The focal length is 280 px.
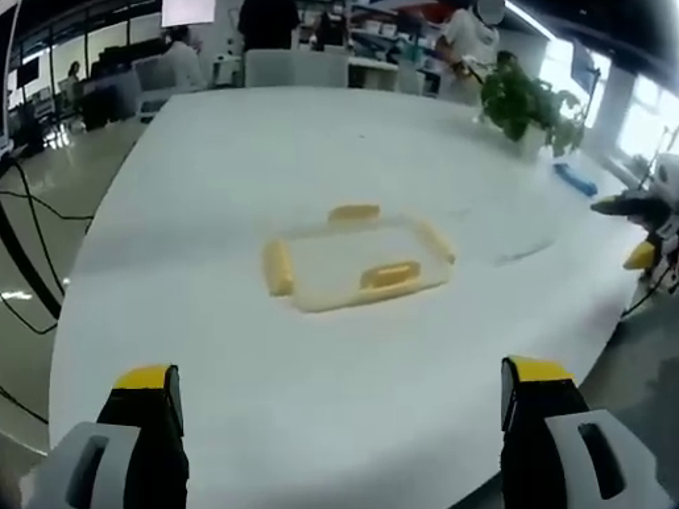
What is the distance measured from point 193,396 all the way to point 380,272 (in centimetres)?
18.7

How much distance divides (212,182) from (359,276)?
26.4cm

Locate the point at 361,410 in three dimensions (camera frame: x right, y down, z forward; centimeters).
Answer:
(1.6, 11.7, 18.5)

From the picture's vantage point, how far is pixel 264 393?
185mm

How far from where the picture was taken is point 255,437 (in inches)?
6.26

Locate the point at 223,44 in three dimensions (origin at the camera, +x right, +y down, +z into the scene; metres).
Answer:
(-1.727, -3.048, 2.974)

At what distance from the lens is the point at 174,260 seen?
262 mm

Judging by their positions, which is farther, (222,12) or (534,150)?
(222,12)

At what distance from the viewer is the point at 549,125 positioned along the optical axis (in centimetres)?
61.7

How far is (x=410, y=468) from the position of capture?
15.2cm

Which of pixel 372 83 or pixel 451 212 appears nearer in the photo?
pixel 451 212

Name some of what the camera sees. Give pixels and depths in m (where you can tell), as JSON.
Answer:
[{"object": "white table", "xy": [306, 157], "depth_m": 0.468}, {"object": "blue packet", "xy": [574, 177], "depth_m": 0.647}, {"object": "potted plant", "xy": [524, 104], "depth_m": 0.605}, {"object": "clear plastic food container", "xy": [359, 261]}]

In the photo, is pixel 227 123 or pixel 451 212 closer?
pixel 451 212

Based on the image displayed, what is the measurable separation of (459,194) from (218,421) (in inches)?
18.23

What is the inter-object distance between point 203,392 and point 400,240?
264 millimetres

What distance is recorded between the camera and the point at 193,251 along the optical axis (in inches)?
10.83

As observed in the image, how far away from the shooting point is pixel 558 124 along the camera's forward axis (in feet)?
1.997

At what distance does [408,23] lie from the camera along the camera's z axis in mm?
3325
